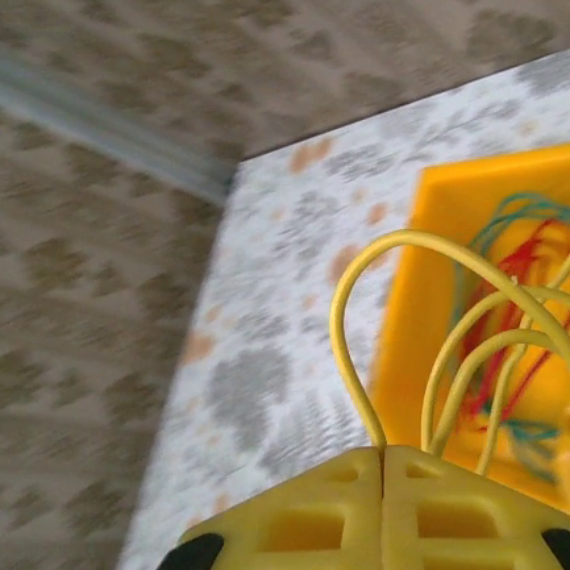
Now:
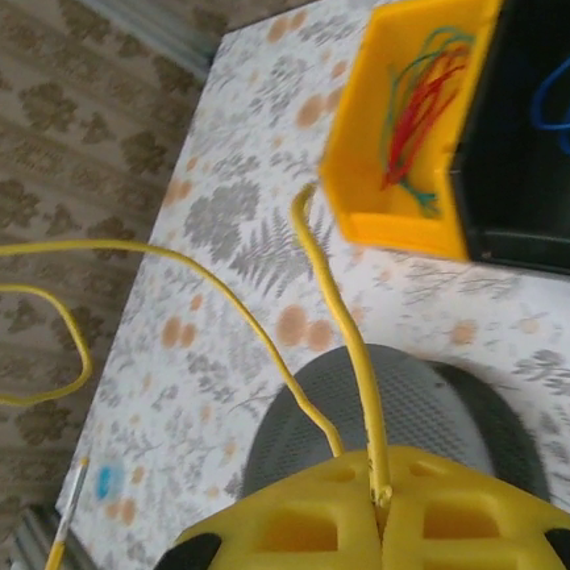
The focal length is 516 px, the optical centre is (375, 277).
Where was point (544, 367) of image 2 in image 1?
out of view
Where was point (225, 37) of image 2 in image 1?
[243, 164]
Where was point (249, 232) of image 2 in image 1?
[279, 420]
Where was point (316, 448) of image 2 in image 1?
out of view
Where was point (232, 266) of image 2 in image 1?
[261, 464]
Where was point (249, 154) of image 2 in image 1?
[276, 313]
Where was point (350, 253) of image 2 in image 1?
hidden
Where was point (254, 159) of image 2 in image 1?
[282, 321]
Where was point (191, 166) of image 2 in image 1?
[212, 317]
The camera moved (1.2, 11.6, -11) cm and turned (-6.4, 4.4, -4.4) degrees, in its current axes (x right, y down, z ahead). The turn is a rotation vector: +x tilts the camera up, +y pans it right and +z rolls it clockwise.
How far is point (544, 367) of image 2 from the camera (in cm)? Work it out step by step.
Same point in image 1: out of view, so can't triangulate
Depth ≈ 31.6 cm
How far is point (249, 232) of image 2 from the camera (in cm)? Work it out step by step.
Same point in image 1: (279, 420)
Lens distortion: small
Without the rotation = (279, 420) rotated by (6.4, -4.4, 4.4) degrees = (232, 352)
Parallax in y = 352 - 232 = 120 px
Pixels from centre = 352 - 277 = 75 px
Depth = (focal length × move down - pixels from centre × move ahead) / parallax = (516 × 11.6 - 75 × (-11)) / 120 = (5985.6 - (-825)) / 120 = 6810.6 / 120 = 56.8 cm
